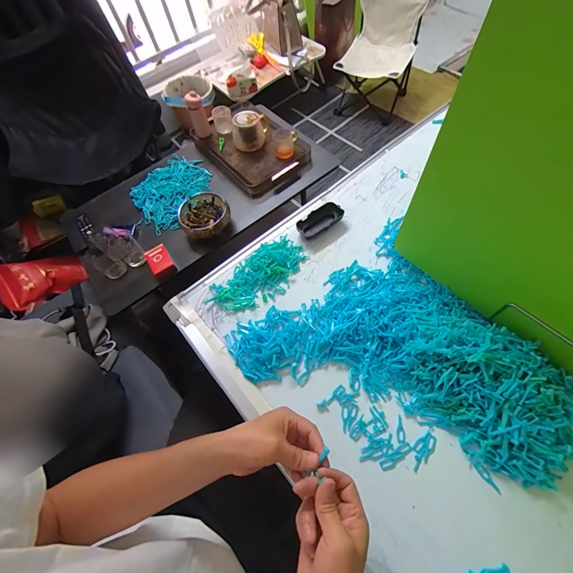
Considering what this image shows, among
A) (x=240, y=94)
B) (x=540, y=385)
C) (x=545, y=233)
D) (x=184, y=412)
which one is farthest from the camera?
(x=240, y=94)

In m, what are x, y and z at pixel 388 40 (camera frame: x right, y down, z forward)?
(0.515, -1.247, 1.511)

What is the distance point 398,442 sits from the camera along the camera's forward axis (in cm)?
45.6

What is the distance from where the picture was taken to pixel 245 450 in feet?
1.174

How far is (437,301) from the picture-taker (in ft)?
1.772

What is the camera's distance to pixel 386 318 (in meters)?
0.520

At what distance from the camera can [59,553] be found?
0.969 ft

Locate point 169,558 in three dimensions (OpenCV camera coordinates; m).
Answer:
(-0.135, 0.314, 0.344)

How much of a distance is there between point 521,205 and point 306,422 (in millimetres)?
499

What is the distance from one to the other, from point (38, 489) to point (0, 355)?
60.8 centimetres

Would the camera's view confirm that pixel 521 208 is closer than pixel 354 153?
Yes

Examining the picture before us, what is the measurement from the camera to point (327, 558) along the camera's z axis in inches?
11.88

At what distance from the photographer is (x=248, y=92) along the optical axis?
1.395 meters

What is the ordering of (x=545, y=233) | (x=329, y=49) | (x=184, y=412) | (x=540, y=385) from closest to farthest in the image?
(x=540, y=385) → (x=545, y=233) → (x=184, y=412) → (x=329, y=49)

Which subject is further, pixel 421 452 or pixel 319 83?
pixel 319 83

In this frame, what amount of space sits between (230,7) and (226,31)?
91 mm

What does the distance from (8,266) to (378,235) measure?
1344 millimetres

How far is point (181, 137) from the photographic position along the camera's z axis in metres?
1.684

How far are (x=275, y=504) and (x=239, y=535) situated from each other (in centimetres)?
7.3

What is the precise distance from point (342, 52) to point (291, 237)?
1590 millimetres

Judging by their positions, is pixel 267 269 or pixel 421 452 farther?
pixel 267 269

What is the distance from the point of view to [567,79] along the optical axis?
444 mm

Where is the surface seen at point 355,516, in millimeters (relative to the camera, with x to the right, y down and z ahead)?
(78, 259, 336)
